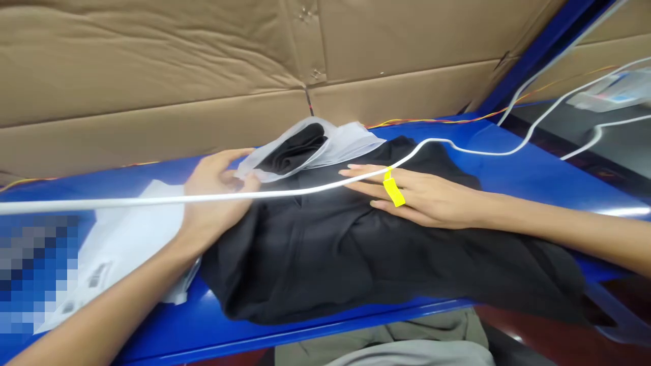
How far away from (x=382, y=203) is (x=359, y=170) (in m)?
0.063

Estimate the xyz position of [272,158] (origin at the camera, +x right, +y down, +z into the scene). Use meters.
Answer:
(-0.088, -0.047, 0.232)

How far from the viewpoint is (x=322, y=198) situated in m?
0.221

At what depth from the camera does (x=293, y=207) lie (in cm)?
21.2

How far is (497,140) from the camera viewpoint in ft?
1.332

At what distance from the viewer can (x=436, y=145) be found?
0.263 metres

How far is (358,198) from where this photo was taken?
0.215 metres

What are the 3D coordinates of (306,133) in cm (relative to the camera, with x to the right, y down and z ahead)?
(-4.3, -10.9, 26.3)

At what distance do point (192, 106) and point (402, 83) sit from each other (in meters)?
0.388

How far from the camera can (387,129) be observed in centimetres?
38.4

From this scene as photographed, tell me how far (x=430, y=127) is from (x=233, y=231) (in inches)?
18.51

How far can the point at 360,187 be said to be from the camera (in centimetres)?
18.4

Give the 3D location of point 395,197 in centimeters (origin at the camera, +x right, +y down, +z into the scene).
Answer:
(6.1, 1.9, 15.8)

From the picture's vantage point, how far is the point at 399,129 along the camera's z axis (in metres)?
0.386

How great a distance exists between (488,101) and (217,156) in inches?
21.49

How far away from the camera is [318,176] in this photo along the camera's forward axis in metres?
0.258
